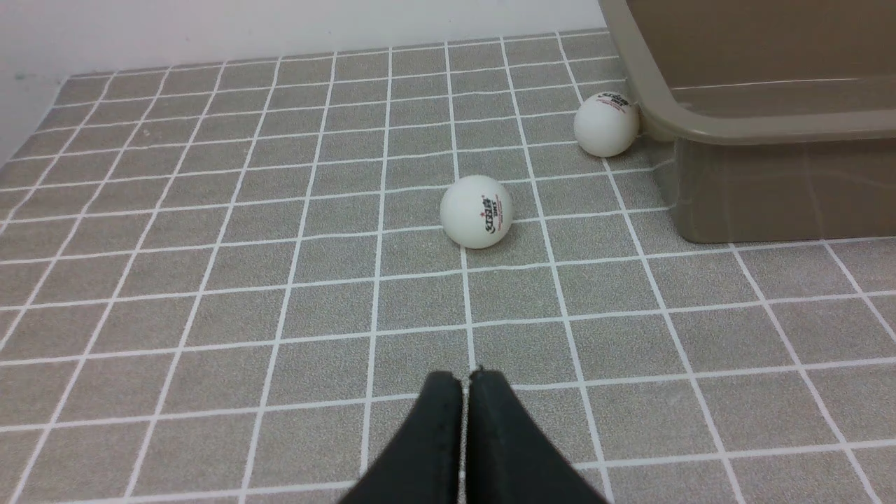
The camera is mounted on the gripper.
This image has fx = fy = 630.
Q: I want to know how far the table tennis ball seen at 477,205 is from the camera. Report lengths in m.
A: I'd estimate 0.335 meters.
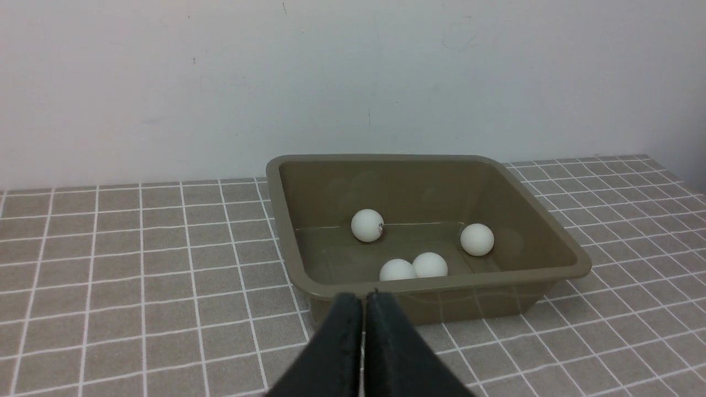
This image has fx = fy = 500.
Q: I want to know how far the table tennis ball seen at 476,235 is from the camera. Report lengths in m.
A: I'd estimate 0.597 meters.
